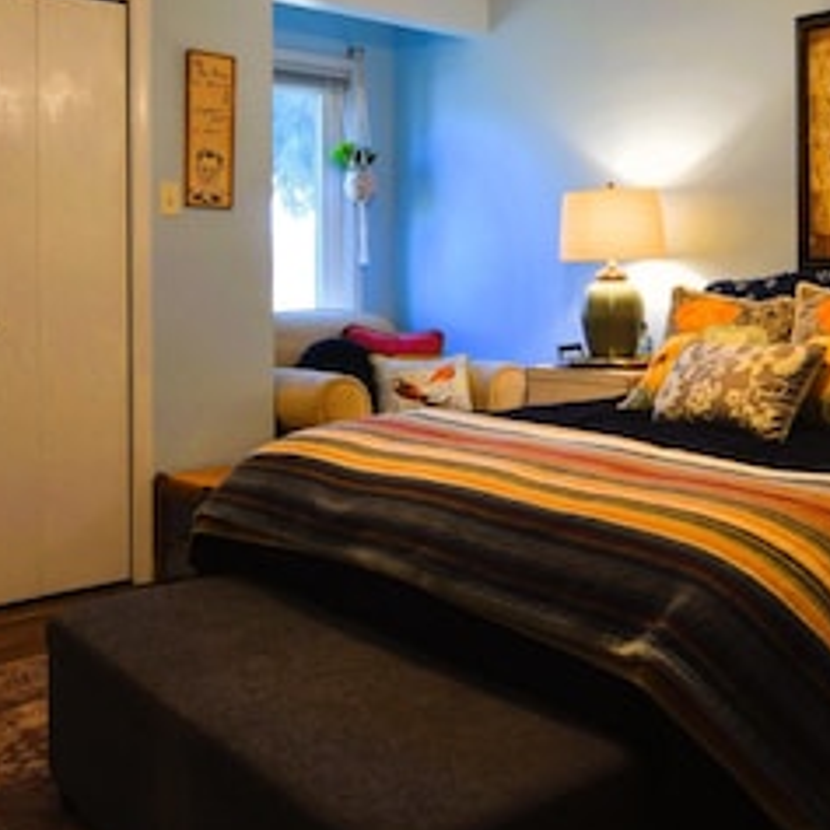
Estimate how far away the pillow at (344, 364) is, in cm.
442.2
